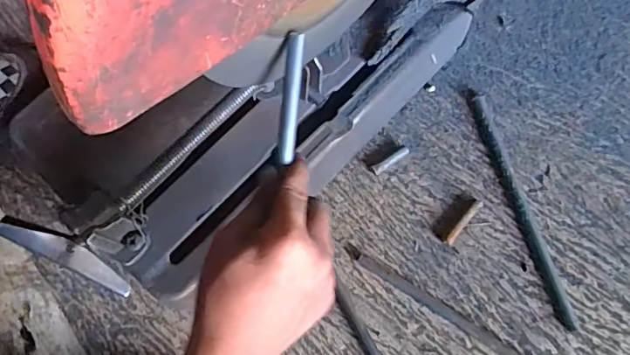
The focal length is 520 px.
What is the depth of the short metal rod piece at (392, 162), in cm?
55.6
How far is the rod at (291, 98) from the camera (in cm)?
34.5
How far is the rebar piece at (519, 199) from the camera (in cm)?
54.2
